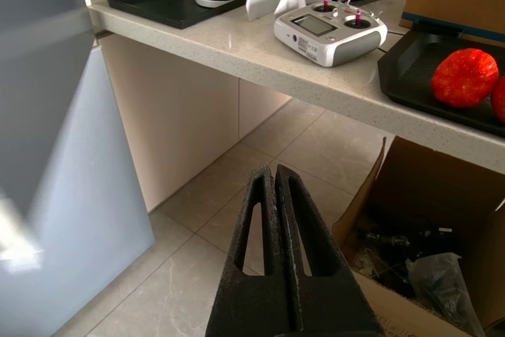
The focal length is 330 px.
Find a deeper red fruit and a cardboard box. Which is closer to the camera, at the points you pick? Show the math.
Deeper red fruit: at (464, 80), depth ≈ 44.7 cm
Cardboard box: at (427, 184), depth ≈ 118.9 cm
Depths: 44.7 < 118.9
Closer: deeper red fruit
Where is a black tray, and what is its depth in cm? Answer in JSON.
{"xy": [411, 59], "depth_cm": 58.2}
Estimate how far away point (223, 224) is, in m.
1.381
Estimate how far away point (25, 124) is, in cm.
68.6
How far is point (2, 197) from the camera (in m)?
0.707
